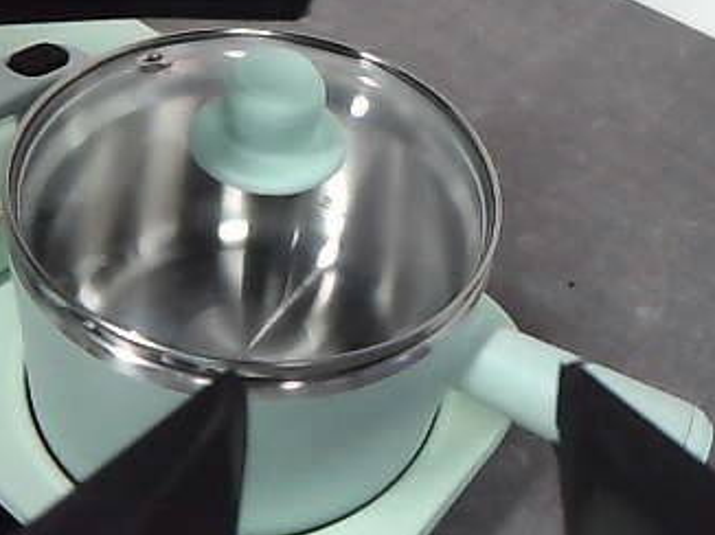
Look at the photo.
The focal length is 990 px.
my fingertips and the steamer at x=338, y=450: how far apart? 7.4 in
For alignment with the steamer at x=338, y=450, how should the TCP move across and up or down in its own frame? left: 0.7 in, down: 4.7 in
